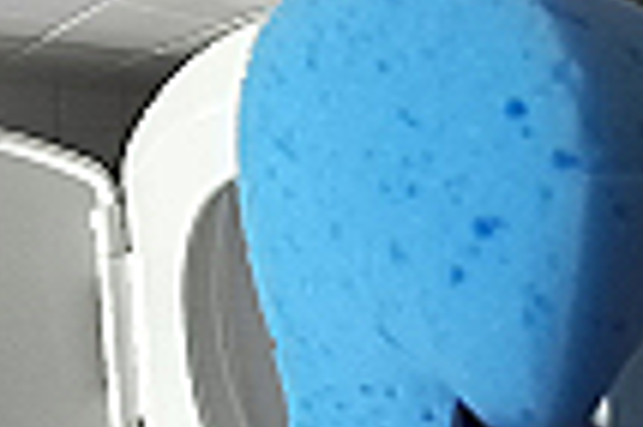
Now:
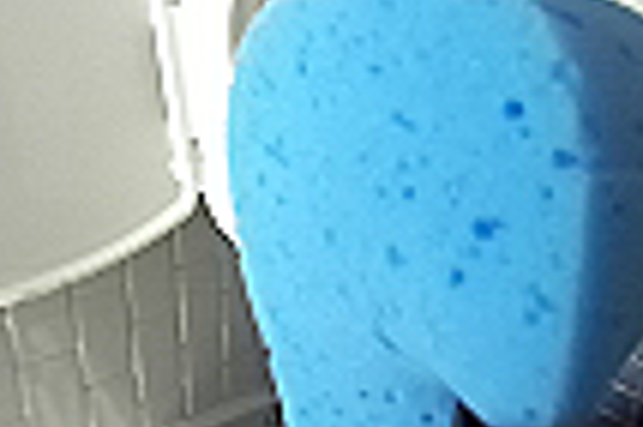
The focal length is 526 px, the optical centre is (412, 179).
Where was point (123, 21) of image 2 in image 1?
[65, 277]
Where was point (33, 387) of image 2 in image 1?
out of view
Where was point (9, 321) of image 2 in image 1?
out of view
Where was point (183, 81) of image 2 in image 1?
[130, 344]
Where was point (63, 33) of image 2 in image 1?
out of view
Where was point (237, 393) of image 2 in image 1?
out of view
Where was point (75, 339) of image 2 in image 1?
out of view
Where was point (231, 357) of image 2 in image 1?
out of view
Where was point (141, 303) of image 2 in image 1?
out of view
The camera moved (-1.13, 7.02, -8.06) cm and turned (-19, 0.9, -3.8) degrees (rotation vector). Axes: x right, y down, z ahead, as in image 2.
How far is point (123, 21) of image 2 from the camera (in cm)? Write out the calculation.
Match in image 1: (65, 277)
Lens distortion: small
With the camera's turn undone = (65, 277) rotated by (19, -0.9, 3.8) degrees = (53, 77)
Parallax in x = 53 - 123 = -70 px
Pixels from centre = 53 - 412 = -359 px
Depth = (focal length * move right - pixels from centre * move ahead) / parallax = (526 * (-1.13) - (-359) * (-8.06)) / (-70) = (-594.38 - 2893.54) / (-70) = -3487.92 / (-70) = 49.8 cm
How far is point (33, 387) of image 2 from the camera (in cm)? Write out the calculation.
Match in image 1: out of view, so can't triangulate
Estimated depth ~ 74.5 cm
